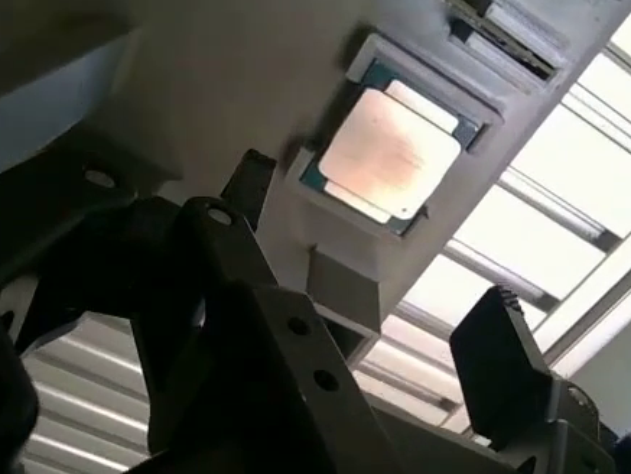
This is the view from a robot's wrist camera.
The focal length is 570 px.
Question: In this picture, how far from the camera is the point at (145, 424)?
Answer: 31.6cm

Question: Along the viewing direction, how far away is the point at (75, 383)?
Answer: 30.2cm

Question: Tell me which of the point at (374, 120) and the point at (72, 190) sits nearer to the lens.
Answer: the point at (72, 190)

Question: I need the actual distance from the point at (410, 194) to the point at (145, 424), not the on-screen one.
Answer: 20.2cm

